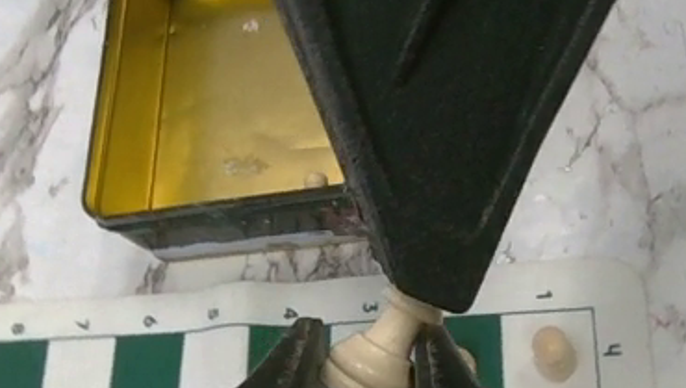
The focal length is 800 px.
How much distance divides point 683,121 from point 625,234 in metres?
0.06

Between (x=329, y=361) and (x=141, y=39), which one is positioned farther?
(x=141, y=39)

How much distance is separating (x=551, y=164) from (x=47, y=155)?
0.877 feet

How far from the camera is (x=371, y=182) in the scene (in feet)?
0.39

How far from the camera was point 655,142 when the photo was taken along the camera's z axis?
333 millimetres

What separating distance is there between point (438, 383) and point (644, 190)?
0.817 feet

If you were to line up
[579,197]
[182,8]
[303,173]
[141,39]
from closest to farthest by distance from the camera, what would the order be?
[579,197] < [303,173] < [141,39] < [182,8]

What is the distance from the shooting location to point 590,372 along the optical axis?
30.5 cm

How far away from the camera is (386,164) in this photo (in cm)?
11.9

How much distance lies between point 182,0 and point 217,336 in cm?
19.2

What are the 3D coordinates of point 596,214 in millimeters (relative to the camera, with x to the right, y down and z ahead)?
(107, 9, 330)

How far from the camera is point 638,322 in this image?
306 millimetres

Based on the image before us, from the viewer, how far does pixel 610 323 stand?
12.18 inches

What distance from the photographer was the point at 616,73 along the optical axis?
0.35 m

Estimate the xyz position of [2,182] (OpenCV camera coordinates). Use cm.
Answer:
(-18.2, -0.5, 44.7)

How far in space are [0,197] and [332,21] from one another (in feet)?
1.23

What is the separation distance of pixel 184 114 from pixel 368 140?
0.31 meters

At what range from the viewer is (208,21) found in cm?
43.7

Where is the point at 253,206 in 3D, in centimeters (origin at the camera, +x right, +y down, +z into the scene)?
(-3.5, 0.6, 32.6)

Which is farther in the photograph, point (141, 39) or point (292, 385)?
point (141, 39)

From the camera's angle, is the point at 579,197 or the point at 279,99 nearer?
the point at 579,197

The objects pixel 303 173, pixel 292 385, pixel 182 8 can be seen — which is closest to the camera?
pixel 292 385

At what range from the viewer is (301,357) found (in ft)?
0.39
